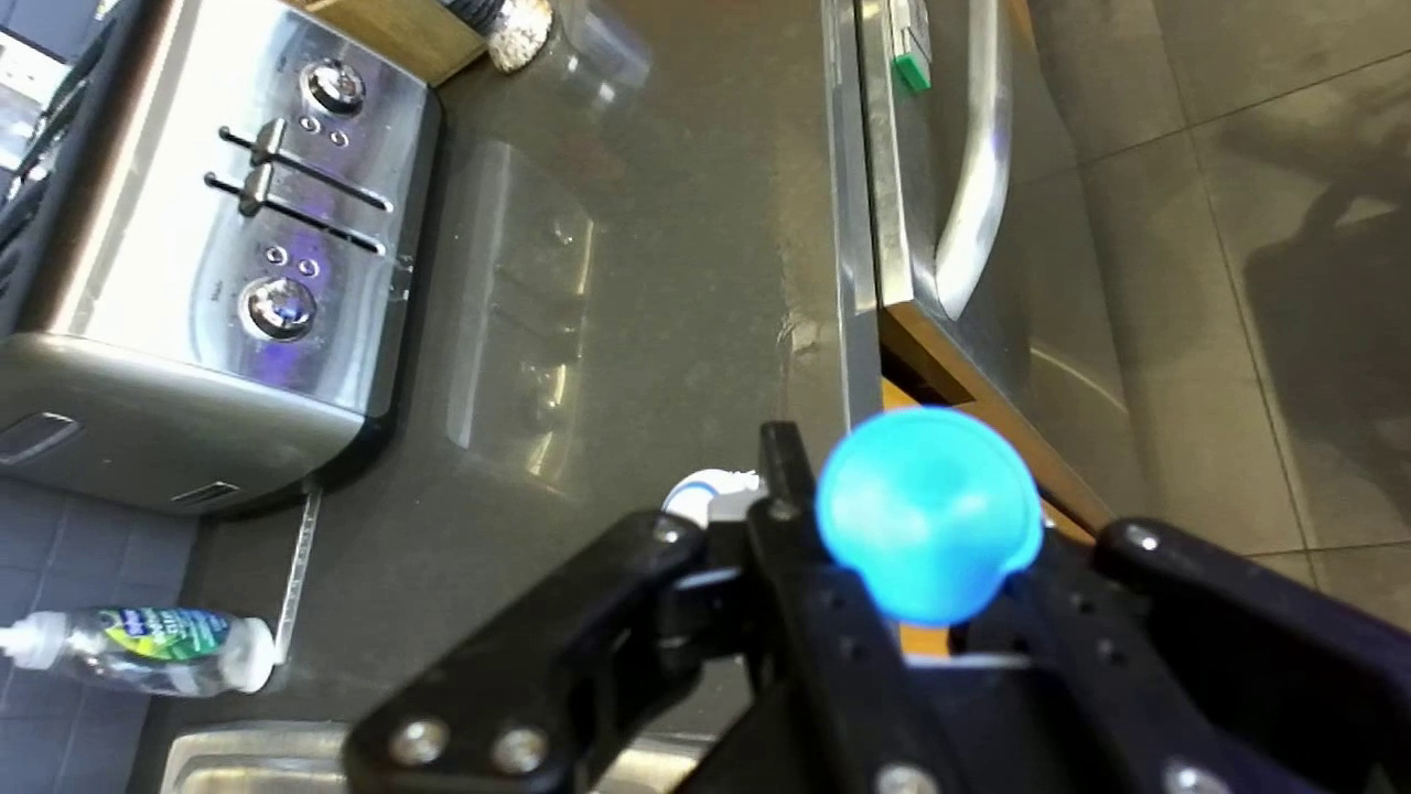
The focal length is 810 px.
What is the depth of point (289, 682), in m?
0.521
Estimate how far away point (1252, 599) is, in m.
0.105
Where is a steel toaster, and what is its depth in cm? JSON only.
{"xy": [254, 249], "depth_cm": 47.0}
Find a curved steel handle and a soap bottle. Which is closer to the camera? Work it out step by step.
Curved steel handle: at (978, 178), depth ≈ 42.7 cm
Soap bottle: at (148, 652), depth ≈ 47.9 cm
Compare the depths: 42.7 < 47.9
Closer to the camera: curved steel handle
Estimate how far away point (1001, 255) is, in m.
0.543
